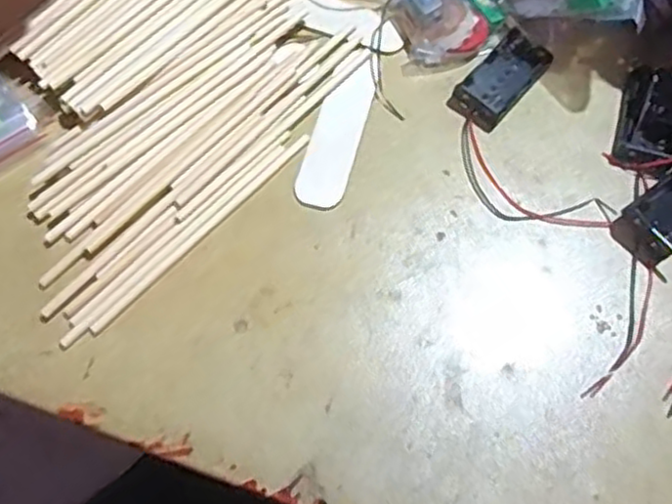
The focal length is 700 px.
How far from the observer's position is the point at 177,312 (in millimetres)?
363

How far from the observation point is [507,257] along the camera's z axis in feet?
1.22

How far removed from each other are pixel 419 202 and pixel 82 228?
17.9 cm

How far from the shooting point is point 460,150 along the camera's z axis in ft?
1.30

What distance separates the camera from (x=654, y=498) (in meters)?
0.33

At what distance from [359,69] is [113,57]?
0.464ft

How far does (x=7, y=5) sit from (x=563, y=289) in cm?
35.1

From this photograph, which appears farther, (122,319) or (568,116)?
(568,116)

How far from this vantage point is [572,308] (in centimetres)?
36.2

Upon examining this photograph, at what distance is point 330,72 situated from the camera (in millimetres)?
410

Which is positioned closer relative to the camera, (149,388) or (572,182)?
(149,388)

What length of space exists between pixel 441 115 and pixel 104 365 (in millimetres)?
225

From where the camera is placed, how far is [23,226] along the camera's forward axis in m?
0.38

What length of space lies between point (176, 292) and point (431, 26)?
20.8cm

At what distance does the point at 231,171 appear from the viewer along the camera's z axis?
1.267ft

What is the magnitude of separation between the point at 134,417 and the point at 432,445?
0.463 ft

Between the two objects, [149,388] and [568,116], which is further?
[568,116]

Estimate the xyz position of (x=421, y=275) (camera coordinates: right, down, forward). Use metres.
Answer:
(0.045, 0.012, 0.370)

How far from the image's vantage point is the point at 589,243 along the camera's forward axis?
375mm

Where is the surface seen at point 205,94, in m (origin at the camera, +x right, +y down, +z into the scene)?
(-0.074, -0.090, 0.398)

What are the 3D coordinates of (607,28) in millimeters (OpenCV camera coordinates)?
(170, -140, 424)
